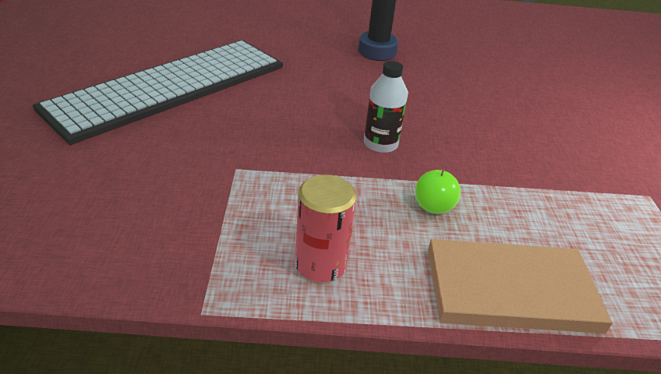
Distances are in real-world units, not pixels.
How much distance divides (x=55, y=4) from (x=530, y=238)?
3.768ft

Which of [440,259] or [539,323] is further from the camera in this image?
[440,259]

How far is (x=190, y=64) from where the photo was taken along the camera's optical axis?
103.8 cm

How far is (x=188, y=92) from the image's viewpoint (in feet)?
3.155

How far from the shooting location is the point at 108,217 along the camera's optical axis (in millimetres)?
724

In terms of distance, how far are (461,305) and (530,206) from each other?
257mm

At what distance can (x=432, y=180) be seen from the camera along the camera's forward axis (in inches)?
29.46

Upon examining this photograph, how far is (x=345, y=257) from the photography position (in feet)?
2.141

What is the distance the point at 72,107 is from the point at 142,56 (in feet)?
0.781

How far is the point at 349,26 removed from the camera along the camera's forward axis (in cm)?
127.8

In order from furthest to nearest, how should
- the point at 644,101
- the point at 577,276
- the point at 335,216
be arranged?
the point at 644,101, the point at 577,276, the point at 335,216

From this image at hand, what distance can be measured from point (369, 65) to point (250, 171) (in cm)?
43.3

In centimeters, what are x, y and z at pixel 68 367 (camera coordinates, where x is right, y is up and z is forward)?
(-72.5, -49.8, 149.7)

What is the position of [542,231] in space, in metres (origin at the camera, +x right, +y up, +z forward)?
(0.300, -0.062, 0.767)

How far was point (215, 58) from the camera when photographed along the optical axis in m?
1.065

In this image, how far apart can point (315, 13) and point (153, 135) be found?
0.613 m

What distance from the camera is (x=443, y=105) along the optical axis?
1022mm

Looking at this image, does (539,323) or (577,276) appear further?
(577,276)

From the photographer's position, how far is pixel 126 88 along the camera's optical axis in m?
0.952

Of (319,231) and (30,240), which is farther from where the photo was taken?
(30,240)

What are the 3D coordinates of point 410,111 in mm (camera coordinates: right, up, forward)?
(147, 138, 995)

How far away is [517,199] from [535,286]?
195 millimetres

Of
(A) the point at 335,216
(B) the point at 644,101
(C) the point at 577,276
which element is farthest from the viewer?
(B) the point at 644,101
